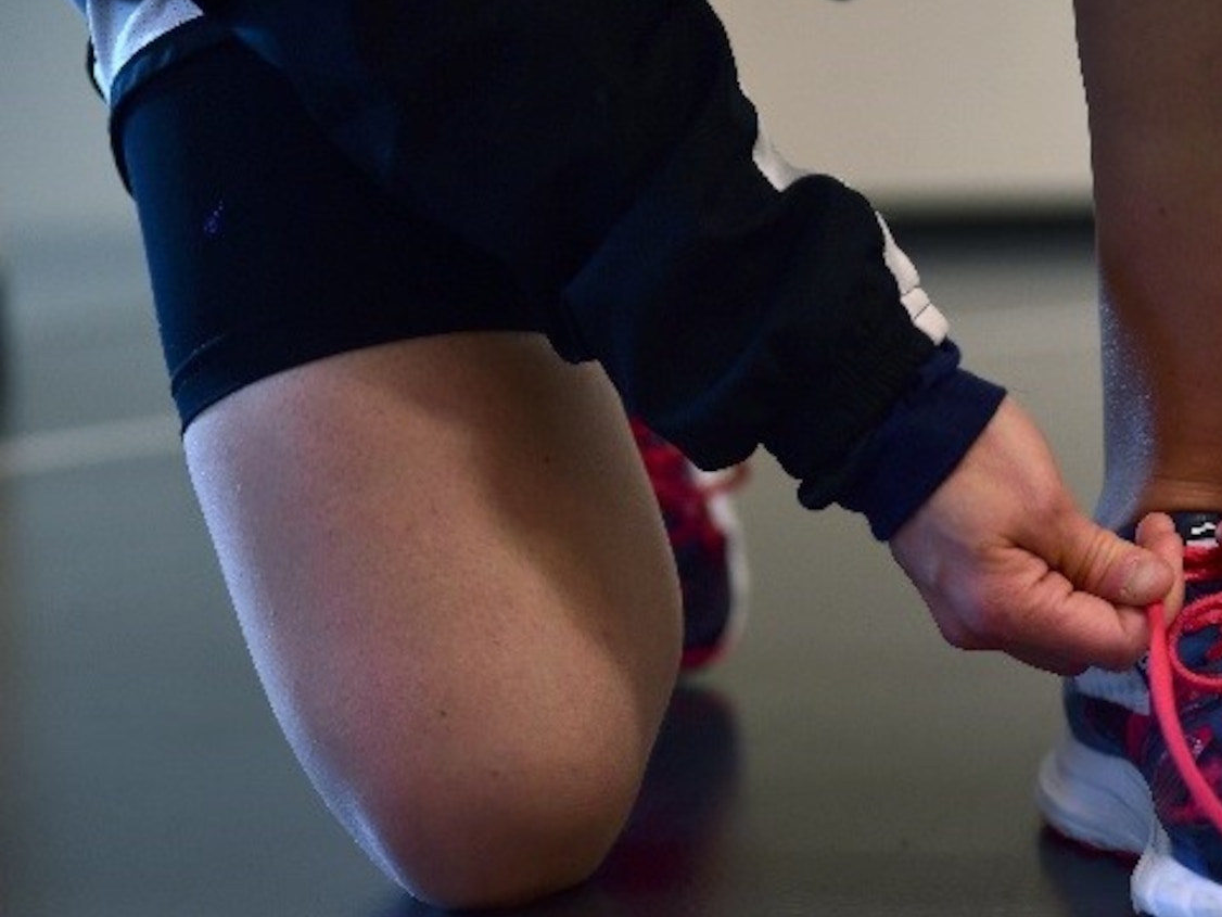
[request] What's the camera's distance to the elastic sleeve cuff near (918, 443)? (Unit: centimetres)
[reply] 143.5
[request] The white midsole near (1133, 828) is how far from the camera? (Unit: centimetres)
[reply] 161.3
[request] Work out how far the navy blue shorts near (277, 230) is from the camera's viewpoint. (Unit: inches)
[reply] 63.6
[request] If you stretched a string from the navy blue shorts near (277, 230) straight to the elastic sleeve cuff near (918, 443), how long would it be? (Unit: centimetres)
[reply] 35.1
